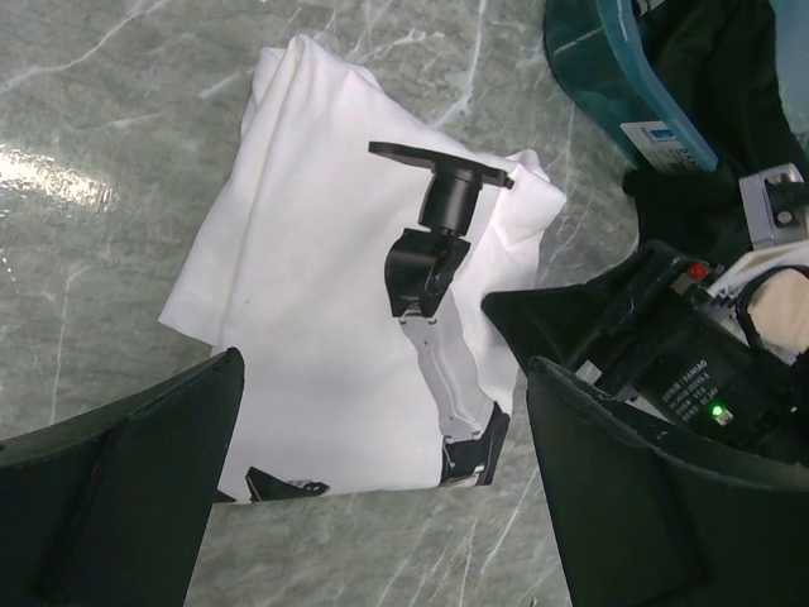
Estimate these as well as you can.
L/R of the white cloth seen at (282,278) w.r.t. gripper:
left
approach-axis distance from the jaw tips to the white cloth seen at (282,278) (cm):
9
